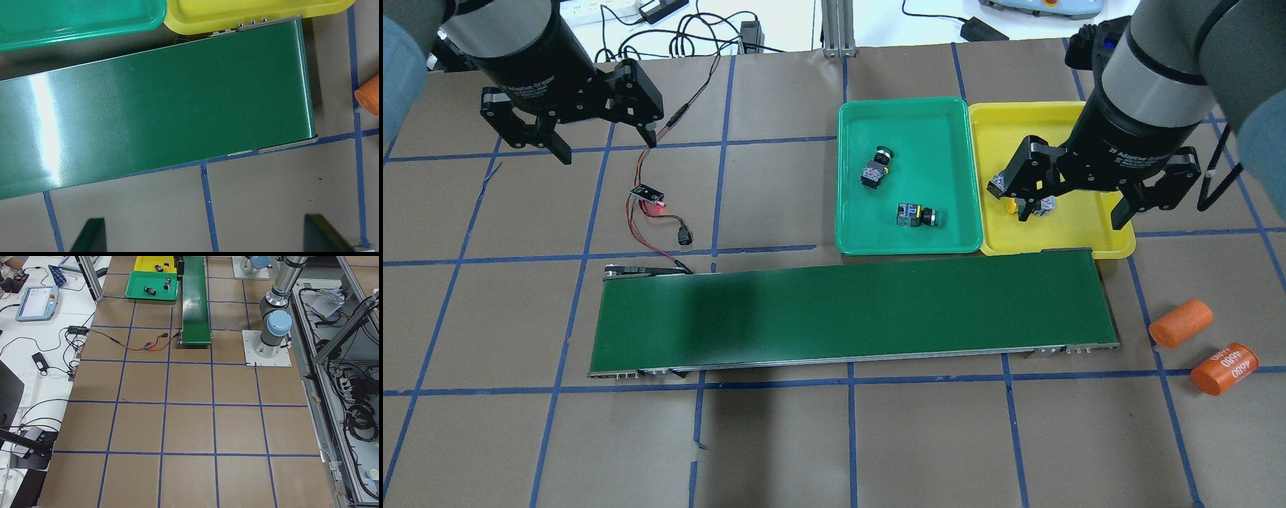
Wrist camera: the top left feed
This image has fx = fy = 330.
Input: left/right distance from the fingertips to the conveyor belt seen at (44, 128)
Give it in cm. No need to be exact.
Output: left: 18 cm
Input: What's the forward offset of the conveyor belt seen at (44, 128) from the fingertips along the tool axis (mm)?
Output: about 250 mm
